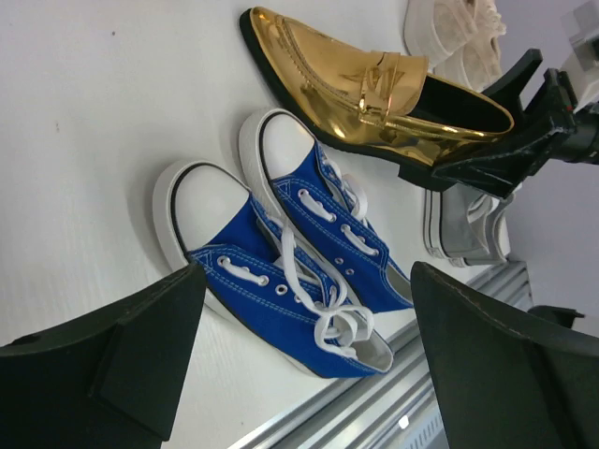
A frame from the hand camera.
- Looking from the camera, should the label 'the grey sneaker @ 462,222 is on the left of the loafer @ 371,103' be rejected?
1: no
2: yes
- 2
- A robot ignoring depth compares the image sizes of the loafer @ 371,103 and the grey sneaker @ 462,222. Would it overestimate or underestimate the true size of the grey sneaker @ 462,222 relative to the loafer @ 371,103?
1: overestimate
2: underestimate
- 2
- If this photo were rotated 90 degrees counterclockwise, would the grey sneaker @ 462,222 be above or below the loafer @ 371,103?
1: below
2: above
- 2
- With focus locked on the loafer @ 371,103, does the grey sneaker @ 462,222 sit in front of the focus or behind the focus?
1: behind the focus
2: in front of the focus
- 1
